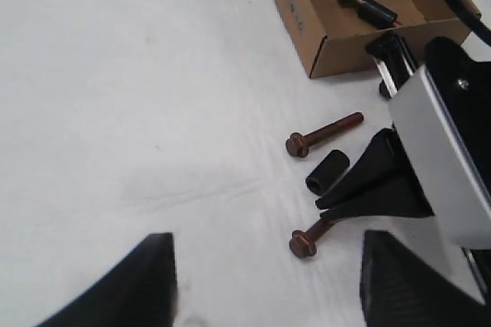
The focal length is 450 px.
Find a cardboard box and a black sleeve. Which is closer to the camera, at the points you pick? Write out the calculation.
Cardboard box: at (299, 4), depth ≈ 38.3 cm
Black sleeve: at (326, 172), depth ≈ 32.5 cm
Comparison: 32.5 < 38.3
Closer: black sleeve
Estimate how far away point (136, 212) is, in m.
0.31
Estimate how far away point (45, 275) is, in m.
0.28
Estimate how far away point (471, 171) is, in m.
0.16
